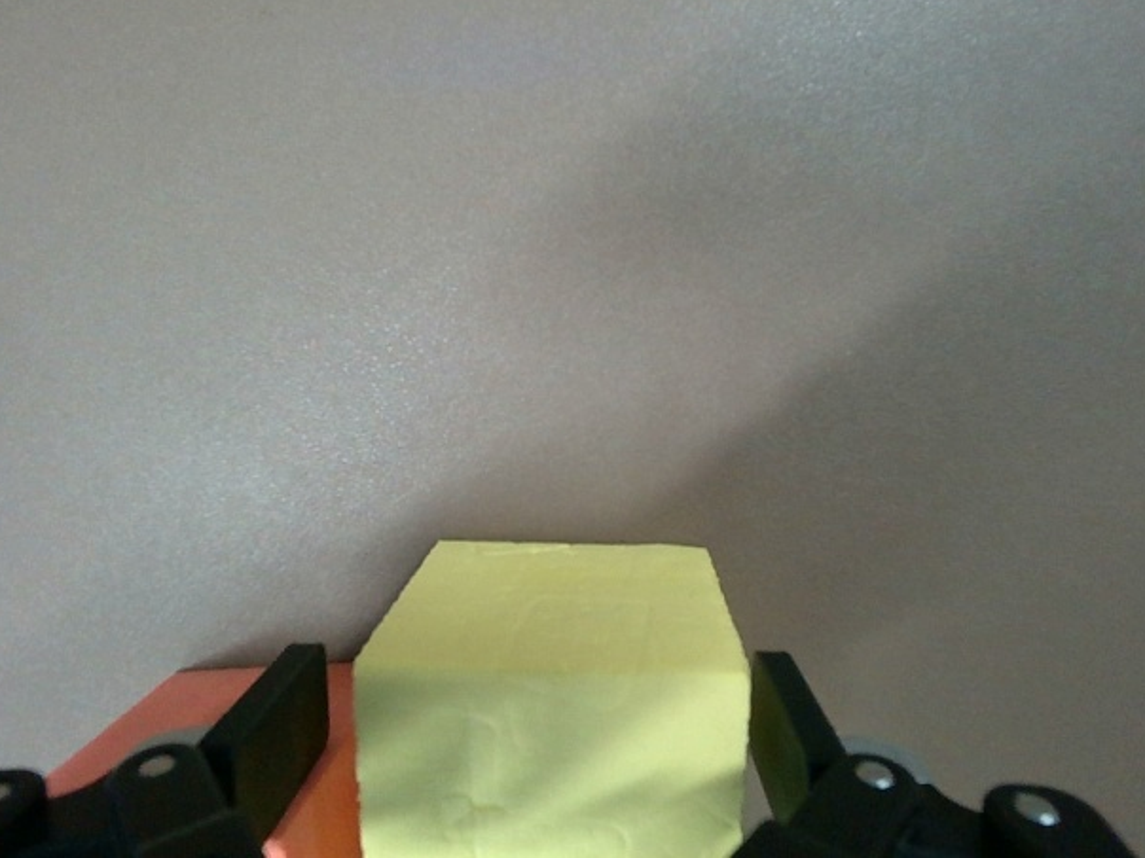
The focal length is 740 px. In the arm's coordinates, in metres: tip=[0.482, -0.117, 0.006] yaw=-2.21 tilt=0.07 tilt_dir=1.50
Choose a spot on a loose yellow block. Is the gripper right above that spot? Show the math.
Loose yellow block: at (550, 709)
Spot straight below the gripper: (539, 689)
Error right in the image ≈ 0.008 m
Error up in the image ≈ 0.021 m (measured parallel to the ground, though from here the point appears below the landing spot)
Image right, in the arm's axes = (cos(yaw), sin(yaw)) = (cos(-2.21), sin(-2.21)) = (-0.597, -0.803)
Image up, in the arm's axes = (-sin(yaw), cos(yaw)) = (0.803, -0.597)
Move = error right × image right + error up × image up = 0.008 × (-0.597, -0.803) + 0.021 × (0.803, -0.597) = (0.012, -0.019) m
Target = tip + move = (0.482, -0.117) + (0.012, -0.019) = (0.494, -0.136) m
Length of the move = √(0.012² + (-0.019)²) = 0.022 m
Lined up (within 0.02 m)? 0.022 ≥ 0.02, so no
